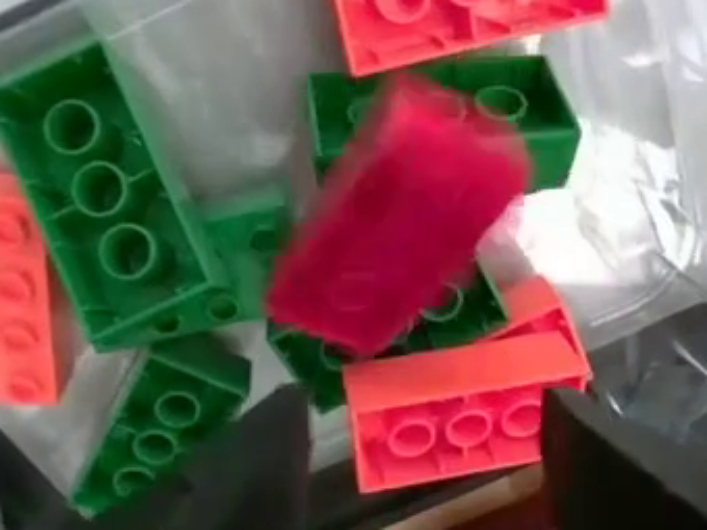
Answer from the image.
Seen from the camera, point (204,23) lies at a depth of 18.5 cm.
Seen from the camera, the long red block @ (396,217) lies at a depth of 12.7 cm.
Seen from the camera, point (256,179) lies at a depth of 20.4 cm.
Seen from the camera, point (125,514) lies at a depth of 6.2 cm.
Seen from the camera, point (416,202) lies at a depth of 12.6 cm.
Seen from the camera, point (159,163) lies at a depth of 16.1 cm.
